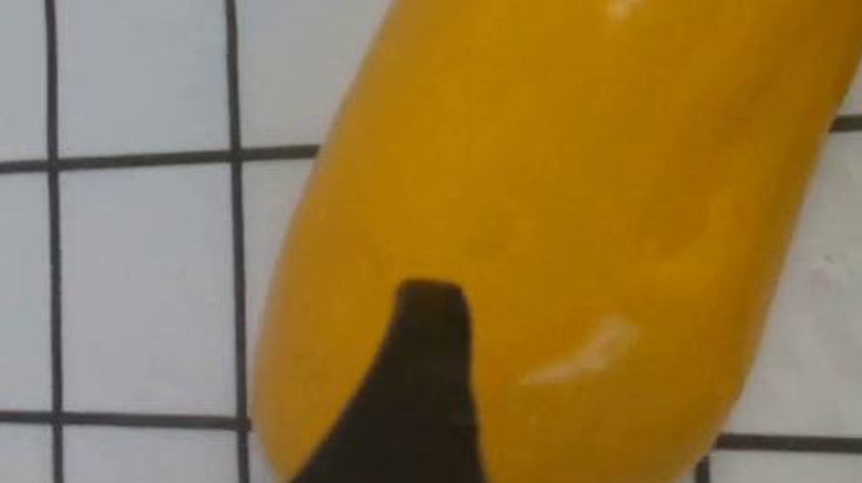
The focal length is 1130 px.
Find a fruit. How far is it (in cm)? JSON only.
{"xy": [593, 153], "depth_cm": 13.8}
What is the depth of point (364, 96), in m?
0.158
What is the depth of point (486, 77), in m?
0.142
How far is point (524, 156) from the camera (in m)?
0.139
